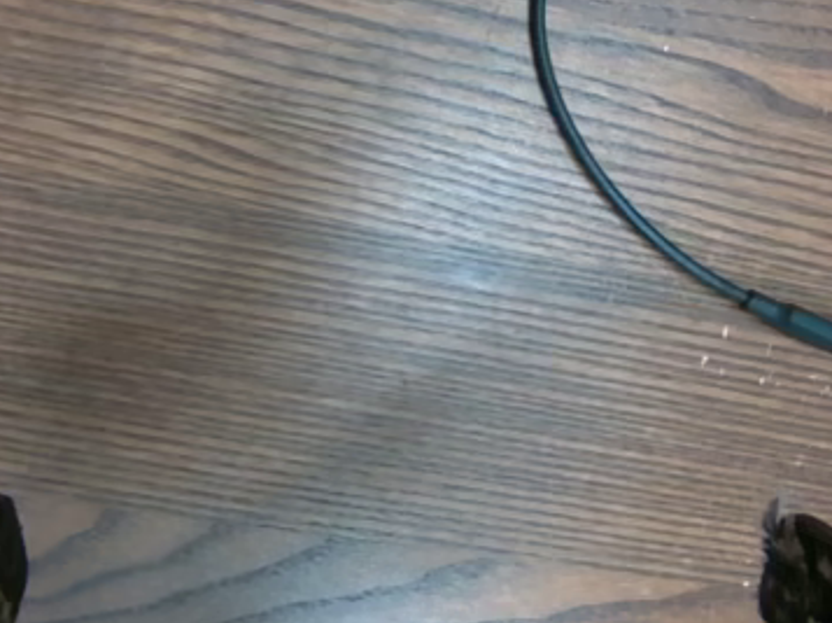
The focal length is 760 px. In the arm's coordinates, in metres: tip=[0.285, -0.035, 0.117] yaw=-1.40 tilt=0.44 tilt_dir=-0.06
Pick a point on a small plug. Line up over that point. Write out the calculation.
Small plug: at (800, 323)
Going straight down, the gripper lands at: (356, 381)
Gap right in the image ≈ 0.134 m
Gap up in the image ≈ 0.017 m
Image right, in the arm's axes = (cos(yaw), sin(yaw)) = (cos(-1.40), sin(-1.40)) = (0.170, -0.985)
Image up, in the arm's axes = (-sin(yaw), cos(yaw)) = (0.985, 0.170)
Move = gap right · image right + gap up · image up = 0.134 · (0.170, -0.985) + 0.017 · (0.985, 0.170) = (0.040, -0.129) m
Target = tip + move = (0.285, -0.035) + (0.040, -0.129) = (0.325, -0.164) m
Length of the move = √(0.040² + (-0.129)²) = 0.135 m
Already lined up (within 0.02 m)? 0.135 ≥ 0.02, so no
